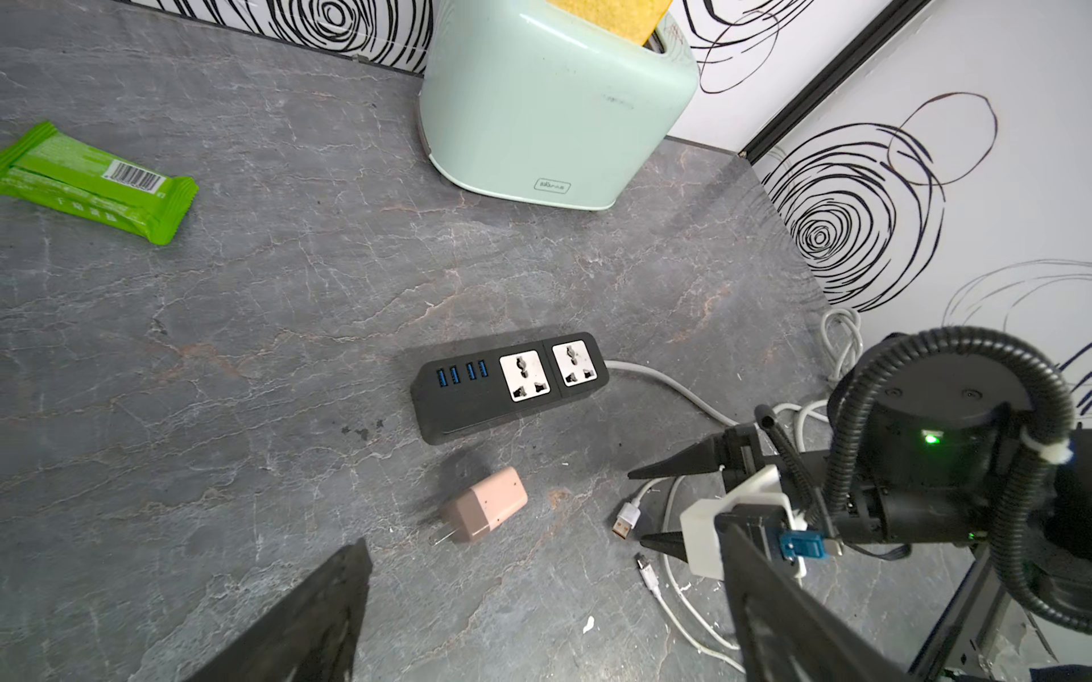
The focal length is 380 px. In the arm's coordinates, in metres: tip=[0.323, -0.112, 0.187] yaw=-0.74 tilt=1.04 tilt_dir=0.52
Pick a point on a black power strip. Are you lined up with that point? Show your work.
Black power strip: at (508, 385)
Going straight down, the gripper lands at: (407, 563)
Error right in the picture ≈ 0.050 m
Error up in the picture ≈ 0.110 m
Picture right, in the arm's axes = (cos(yaw), sin(yaw)) = (cos(-0.74), sin(-0.74)) = (0.738, -0.674)
Picture up, in the arm's axes = (-sin(yaw), cos(yaw)) = (0.674, 0.738)
Move = error right * picture right + error up * picture up = 0.050 * (0.738, -0.674) + 0.110 * (0.674, 0.738) = (0.111, 0.047) m
Goal = tip + move = (0.323, -0.112) + (0.111, 0.047) = (0.434, -0.065) m
Length of the move = sqrt(0.111^2 + 0.047^2) = 0.121 m
Lined up (within 0.02 m)? 0.121 >= 0.02, so no
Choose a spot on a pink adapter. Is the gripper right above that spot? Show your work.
Pink adapter: at (488, 505)
Going straight down, the gripper lands at: (407, 563)
Error right in the picture ≈ 0.036 m
Error up in the picture ≈ 0.029 m
Picture right, in the arm's axes = (cos(yaw), sin(yaw)) = (cos(-0.74), sin(-0.74)) = (0.738, -0.674)
Picture up, in the arm's axes = (-sin(yaw), cos(yaw)) = (0.674, 0.738)
Move = error right * picture right + error up * picture up = 0.036 * (0.738, -0.674) + 0.029 * (0.674, 0.738) = (0.046, -0.003) m
Goal = tip + move = (0.323, -0.112) + (0.046, -0.003) = (0.369, -0.115) m
Length of the move = sqrt(0.046^2 + (-0.003)^2) = 0.046 m
Lined up (within 0.02 m)? 0.046 >= 0.02, so no
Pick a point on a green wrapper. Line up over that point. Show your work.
Green wrapper: at (95, 179)
Going straight down, the gripper lands at: (407, 563)
Error right in the picture ≈ -0.216 m
Error up in the picture ≈ 0.190 m
Picture right, in the arm's axes = (cos(yaw), sin(yaw)) = (cos(-0.74), sin(-0.74)) = (0.738, -0.674)
Picture up, in the arm's axes = (-sin(yaw), cos(yaw)) = (0.674, 0.738)
Move = error right * picture right + error up * picture up = -0.216 * (0.738, -0.674) + 0.190 * (0.674, 0.738) = (-0.031, 0.286) m
Goal = tip + move = (0.323, -0.112) + (-0.031, 0.286) = (0.292, 0.174) m
Length of the move = sqrt((-0.031)^2 + 0.286^2) = 0.288 m
Already lined up (within 0.02 m)? 0.288 >= 0.02, so no
